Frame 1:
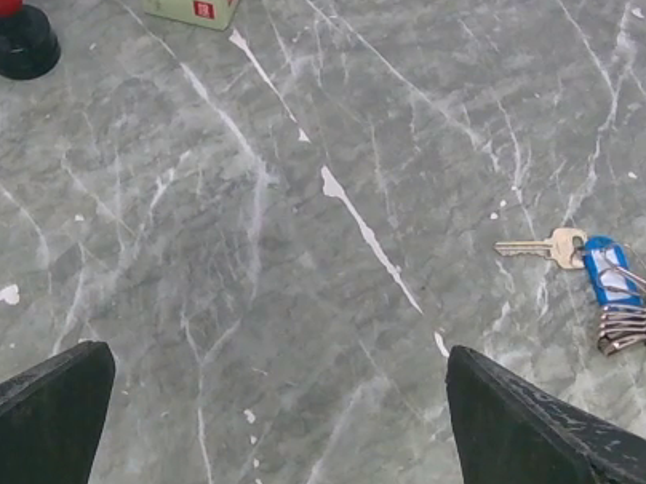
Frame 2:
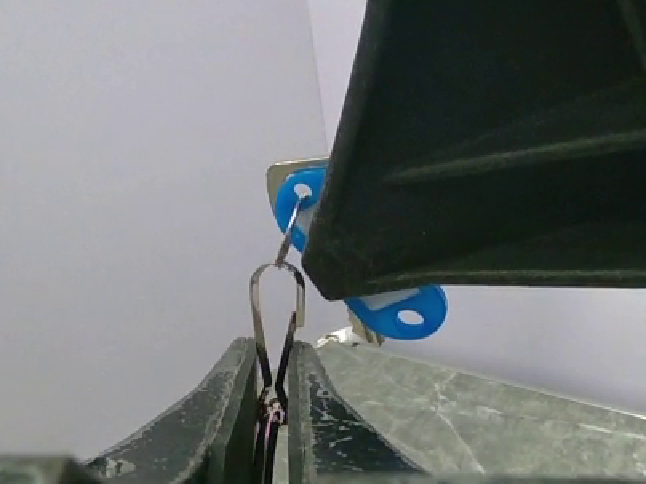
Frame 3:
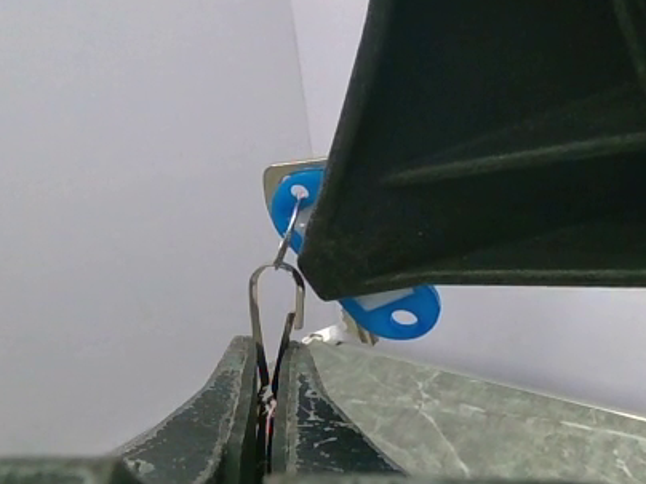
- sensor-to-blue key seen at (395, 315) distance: 14.9 centimeters.
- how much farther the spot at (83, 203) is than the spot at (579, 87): 58.7 centimeters.
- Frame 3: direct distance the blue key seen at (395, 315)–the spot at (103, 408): 66.3 centimeters.
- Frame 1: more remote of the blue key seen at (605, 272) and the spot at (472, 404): The blue key seen at (605, 272).
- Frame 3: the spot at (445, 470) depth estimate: 59.9 centimeters.
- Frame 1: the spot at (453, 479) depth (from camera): 28.0 centimeters.
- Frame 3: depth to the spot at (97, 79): 67.7 centimeters.
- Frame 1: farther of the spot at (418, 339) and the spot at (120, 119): The spot at (120, 119).
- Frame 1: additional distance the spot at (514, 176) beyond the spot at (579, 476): 28.4 centimeters.
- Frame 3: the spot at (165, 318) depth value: 77.3 centimeters.
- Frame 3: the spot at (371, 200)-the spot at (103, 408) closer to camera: The spot at (371, 200).
